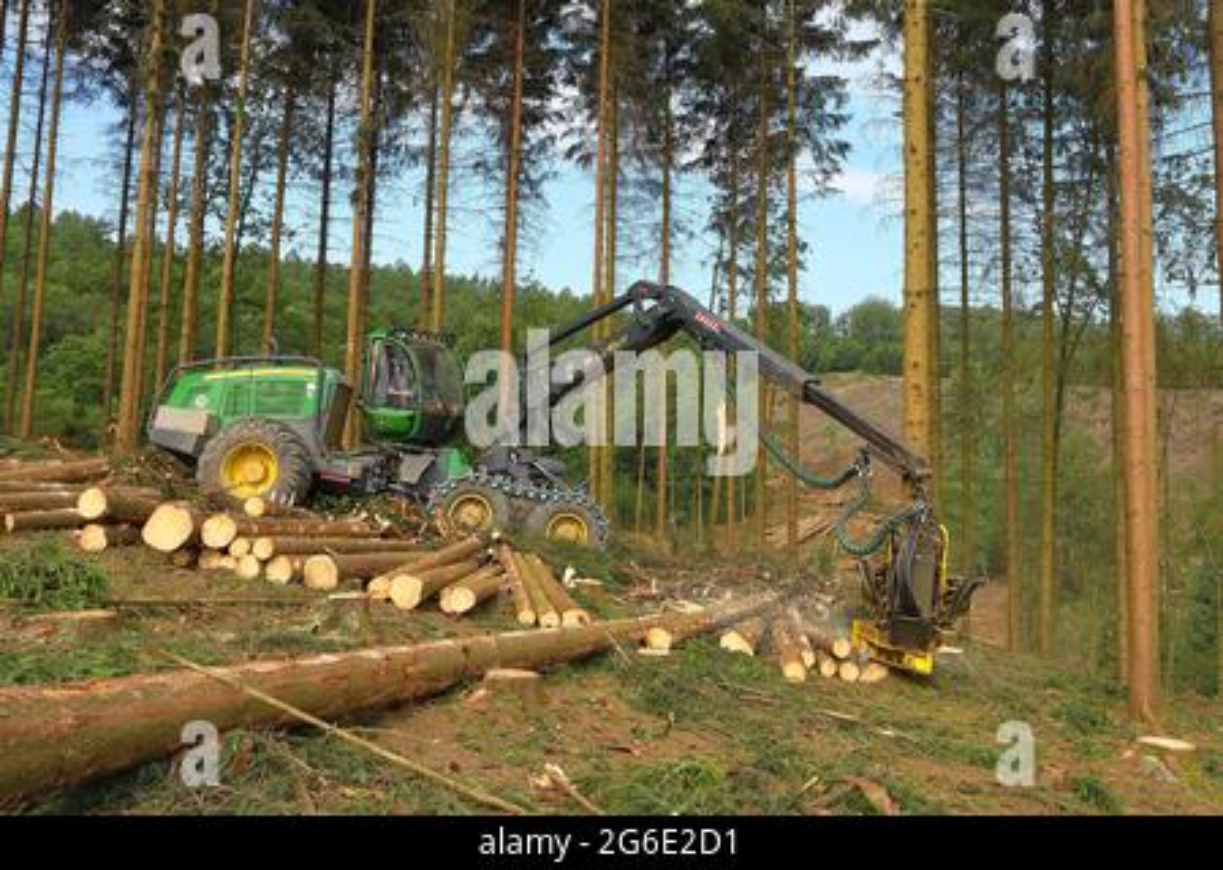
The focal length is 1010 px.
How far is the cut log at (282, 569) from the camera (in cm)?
851.6
